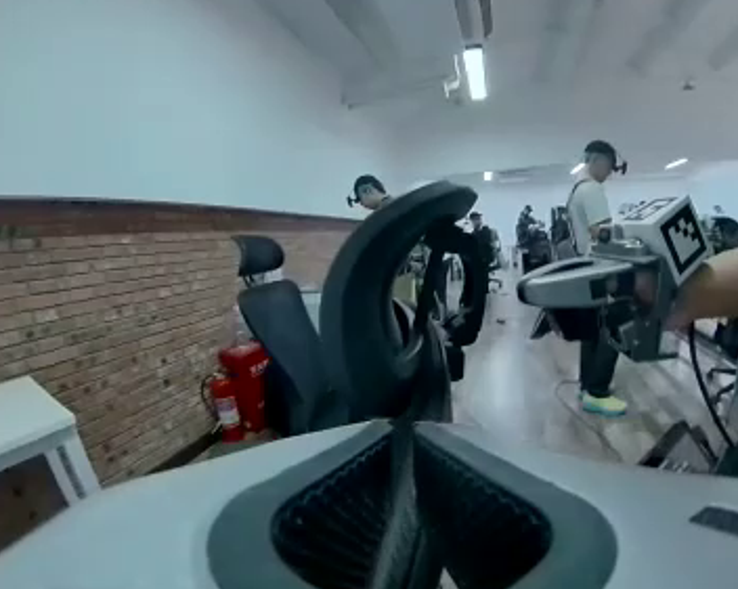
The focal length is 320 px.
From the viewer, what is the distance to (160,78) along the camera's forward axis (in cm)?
136.9

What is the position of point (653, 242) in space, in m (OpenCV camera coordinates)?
(0.254, -0.043, 0.216)

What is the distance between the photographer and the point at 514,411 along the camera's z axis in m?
1.85

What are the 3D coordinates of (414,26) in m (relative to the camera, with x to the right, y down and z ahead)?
(0.298, -2.094, 1.963)

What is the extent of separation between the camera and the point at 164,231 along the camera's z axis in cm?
162.5

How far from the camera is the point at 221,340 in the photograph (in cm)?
199.8

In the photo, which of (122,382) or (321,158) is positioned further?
(321,158)

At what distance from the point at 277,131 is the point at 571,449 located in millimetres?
2985

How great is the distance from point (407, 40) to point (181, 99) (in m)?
1.83

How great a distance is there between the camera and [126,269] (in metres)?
1.43

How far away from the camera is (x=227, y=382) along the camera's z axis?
1.87 meters

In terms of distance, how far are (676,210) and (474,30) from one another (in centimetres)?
287.9

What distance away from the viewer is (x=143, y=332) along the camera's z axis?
1.51 metres

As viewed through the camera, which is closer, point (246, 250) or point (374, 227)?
point (374, 227)

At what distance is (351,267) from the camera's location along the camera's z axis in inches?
7.34

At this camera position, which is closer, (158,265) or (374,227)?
(374,227)

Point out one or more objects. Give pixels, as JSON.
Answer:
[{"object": "backrest", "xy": [376, 292]}]

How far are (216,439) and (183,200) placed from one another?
145.9 centimetres
